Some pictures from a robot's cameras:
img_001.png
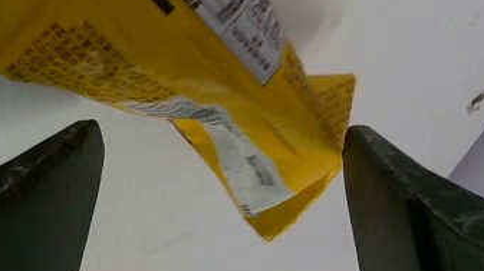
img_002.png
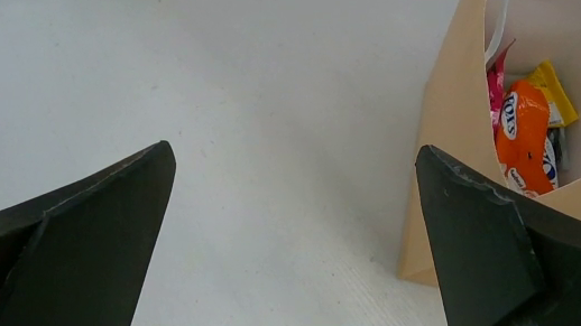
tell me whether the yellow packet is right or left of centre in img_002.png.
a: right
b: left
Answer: a
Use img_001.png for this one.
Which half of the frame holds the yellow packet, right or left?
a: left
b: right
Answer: a
